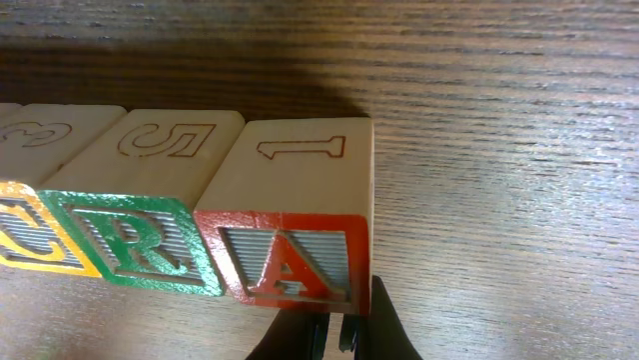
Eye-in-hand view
Question: Is the block near (283, 214) more than 6 cm wide? True or false?
Answer: false

Question: Vertical direction only, in the image: which way is the block near (283, 214) from the cube near (47, 131), up or down?
Answer: down

Question: Moving the cube near (47, 131) horizontally to reach the block near (283, 214): right or left?
Answer: right

